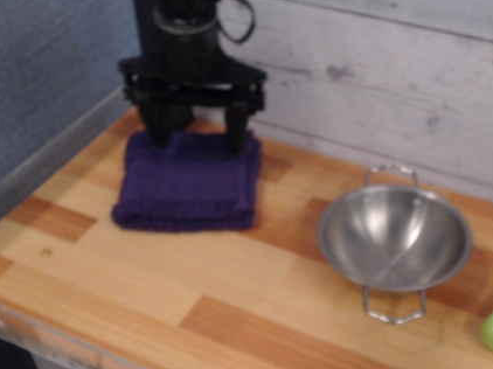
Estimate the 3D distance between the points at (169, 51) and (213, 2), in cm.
4.5
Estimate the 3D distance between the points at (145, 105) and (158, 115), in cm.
1.3
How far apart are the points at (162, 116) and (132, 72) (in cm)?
4.4
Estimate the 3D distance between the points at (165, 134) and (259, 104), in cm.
8.2
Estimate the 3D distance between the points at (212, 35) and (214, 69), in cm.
2.4
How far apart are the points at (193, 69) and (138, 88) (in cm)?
4.9
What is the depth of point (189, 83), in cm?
48.3
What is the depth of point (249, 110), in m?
0.51
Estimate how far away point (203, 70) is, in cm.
47.5
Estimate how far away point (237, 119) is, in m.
0.50
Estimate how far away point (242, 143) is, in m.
0.52
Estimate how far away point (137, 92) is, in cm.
49.8
